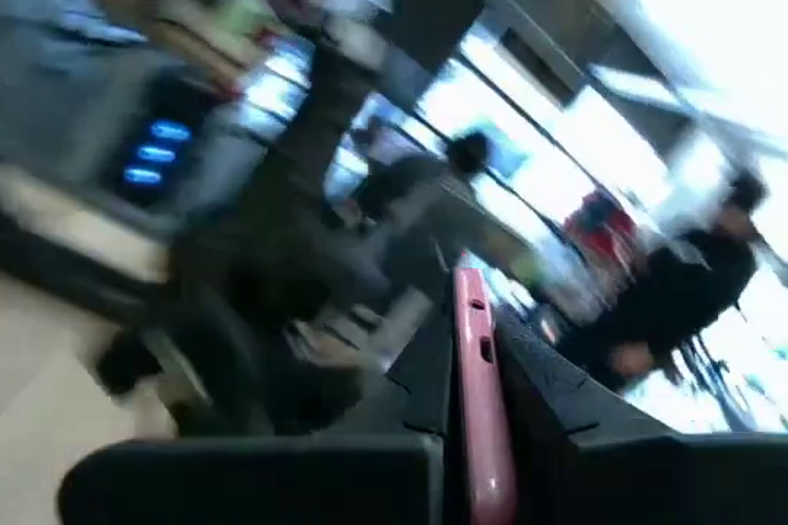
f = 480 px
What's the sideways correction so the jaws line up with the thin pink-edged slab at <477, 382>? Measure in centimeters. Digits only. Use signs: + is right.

-0.3

